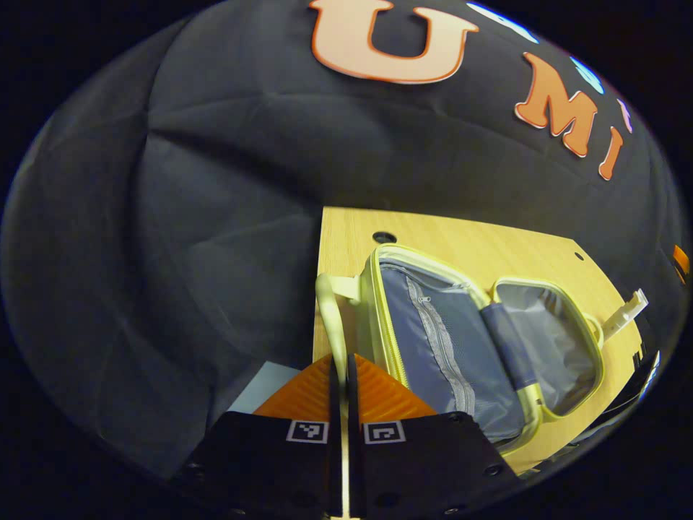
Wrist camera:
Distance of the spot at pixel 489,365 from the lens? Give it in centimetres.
21.9 cm
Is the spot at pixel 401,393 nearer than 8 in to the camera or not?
yes
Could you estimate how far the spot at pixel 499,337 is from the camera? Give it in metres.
0.252 m
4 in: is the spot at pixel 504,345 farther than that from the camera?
yes
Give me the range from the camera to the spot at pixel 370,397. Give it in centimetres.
9.0 cm
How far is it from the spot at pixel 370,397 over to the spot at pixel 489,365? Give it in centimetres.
22.4 cm
